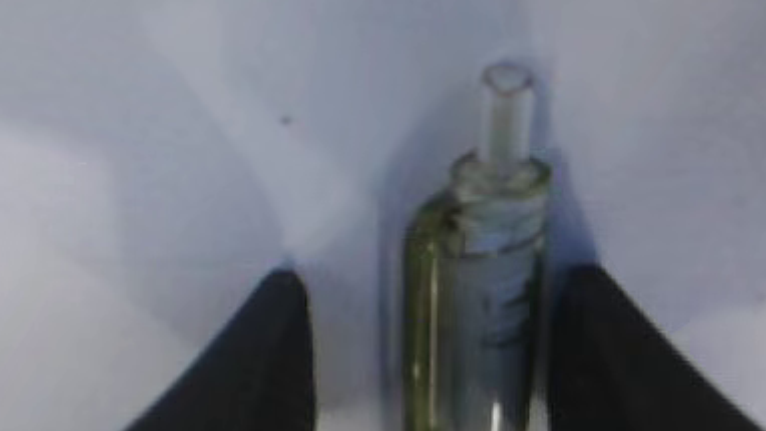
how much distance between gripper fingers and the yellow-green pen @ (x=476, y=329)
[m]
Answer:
0.013
